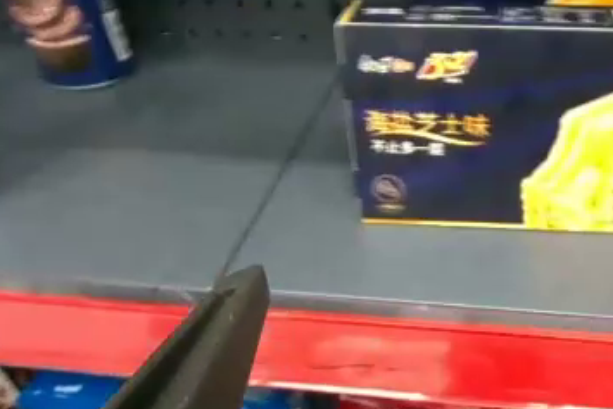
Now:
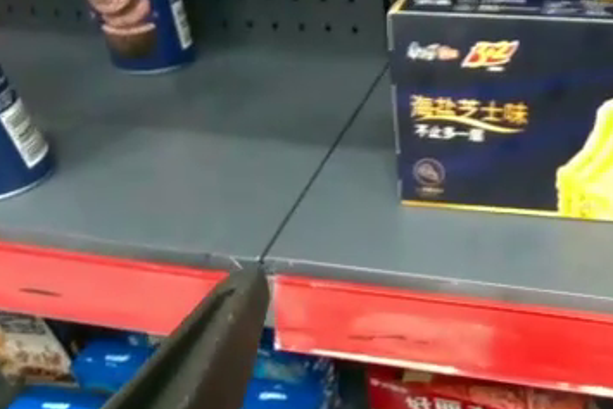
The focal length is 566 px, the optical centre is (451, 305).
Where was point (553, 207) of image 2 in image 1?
[518, 220]
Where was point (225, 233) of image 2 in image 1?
[173, 263]
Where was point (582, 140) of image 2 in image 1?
[546, 151]
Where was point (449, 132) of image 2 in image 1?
[408, 146]
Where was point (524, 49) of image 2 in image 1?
[482, 59]
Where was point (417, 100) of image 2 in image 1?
[371, 115]
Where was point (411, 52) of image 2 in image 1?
[363, 65]
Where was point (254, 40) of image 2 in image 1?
[198, 50]
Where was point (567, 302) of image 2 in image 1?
[538, 321]
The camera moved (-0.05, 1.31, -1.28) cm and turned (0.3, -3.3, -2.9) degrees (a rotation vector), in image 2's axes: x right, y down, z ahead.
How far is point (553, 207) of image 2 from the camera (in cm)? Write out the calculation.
In image 1: (518, 220)
Lens distortion: small
Corrected for the turn = (518, 220) rotated by (-0.3, 3.3, 2.9) degrees = (555, 227)
Parallax in y = 227 − 207 = 20 px
Pixels from centre = 227 − 305 = -78 px
Depth = (focal length × move down − pixels from centre × move ahead) / parallax = (566 × 1.31 − (-78) × (-1.28)) / 20 = (741.46 − 99.84) / 20 = 641.62 / 20 = 32.1 cm
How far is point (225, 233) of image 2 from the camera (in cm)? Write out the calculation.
In image 1: (173, 263)
Lens distortion: small
Corrected for the turn = (173, 263) rotated by (-0.3, 3.3, 2.9) degrees = (215, 254)
Parallax in y = 254 − 233 = 21 px
Pixels from centre = 254 − 305 = -51 px
Depth = (focal length × move down − pixels from centre × move ahead) / parallax = (566 × 1.31 − (-51) × (-1.28)) / 21 = (741.46 − 65.28) / 21 = 676.18 / 21 = 32.2 cm
